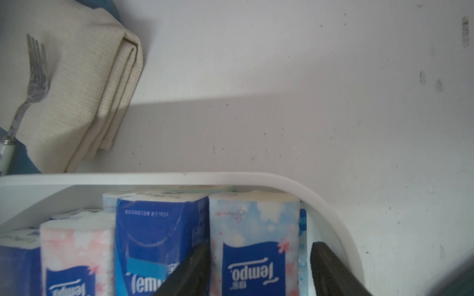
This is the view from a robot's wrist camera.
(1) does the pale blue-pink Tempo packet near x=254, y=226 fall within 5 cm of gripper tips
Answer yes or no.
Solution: Yes
